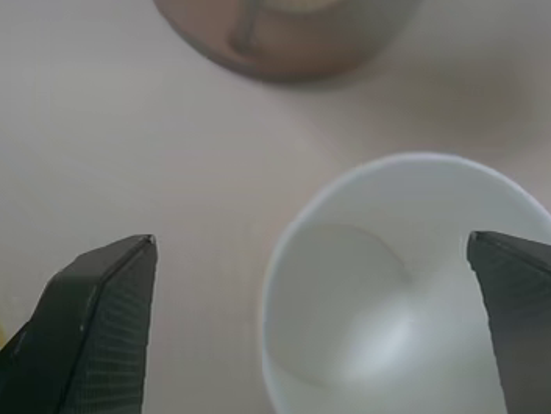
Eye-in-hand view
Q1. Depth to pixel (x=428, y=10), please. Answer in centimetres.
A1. 23.2

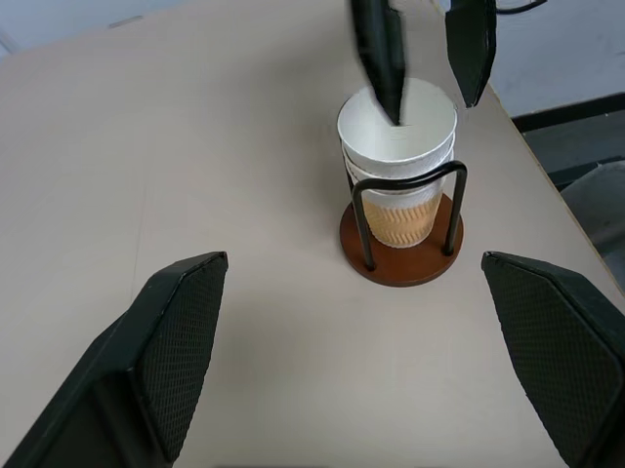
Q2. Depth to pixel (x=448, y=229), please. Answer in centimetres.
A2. 27.8

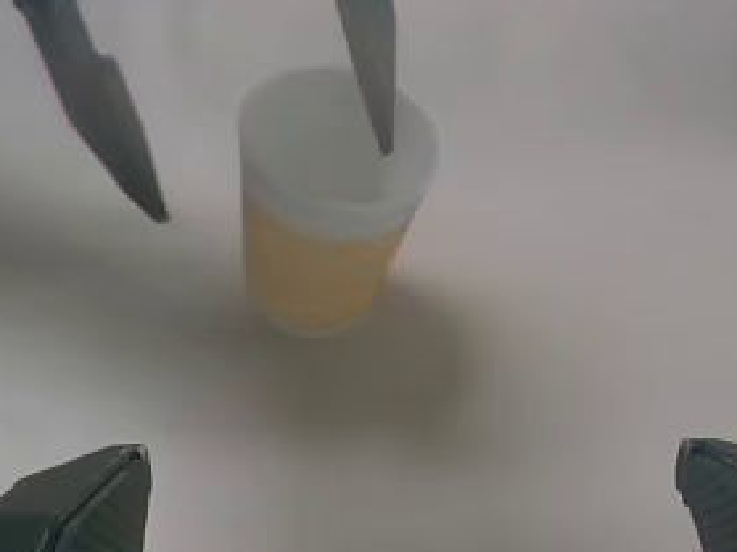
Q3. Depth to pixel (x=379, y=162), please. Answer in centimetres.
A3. 35.8

